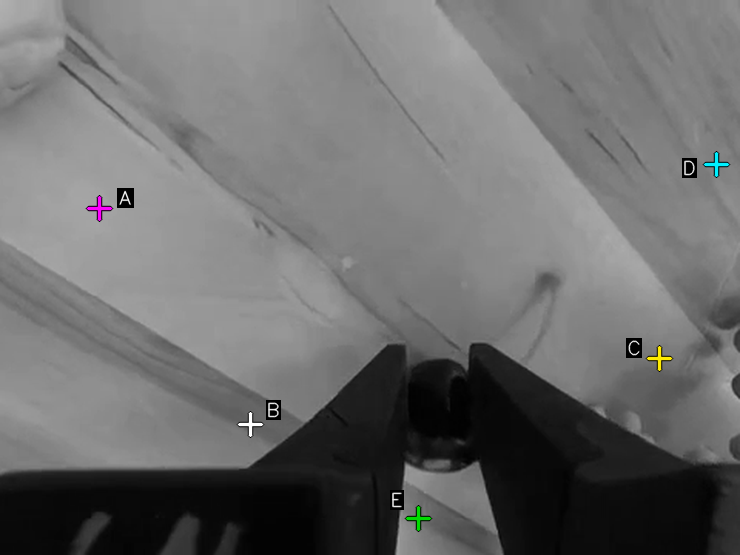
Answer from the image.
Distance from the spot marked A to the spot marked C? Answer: 13.9 cm
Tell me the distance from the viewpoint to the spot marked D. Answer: 10.3 cm
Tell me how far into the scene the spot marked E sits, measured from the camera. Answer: 15.7 cm
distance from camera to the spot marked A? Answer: 10.0 cm
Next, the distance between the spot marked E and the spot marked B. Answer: 6.5 cm
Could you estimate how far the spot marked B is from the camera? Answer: 13.2 cm
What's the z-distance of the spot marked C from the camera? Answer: 13.1 cm
